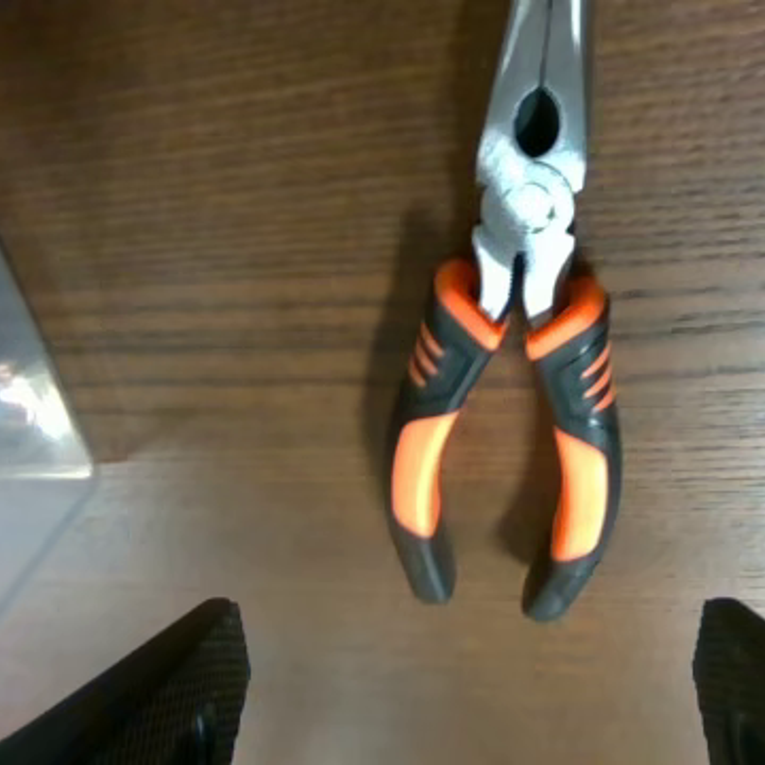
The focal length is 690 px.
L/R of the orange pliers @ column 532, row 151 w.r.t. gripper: Right.
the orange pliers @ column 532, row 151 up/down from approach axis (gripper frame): Up: 2 inches.
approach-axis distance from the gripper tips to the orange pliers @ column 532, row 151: 2 inches.
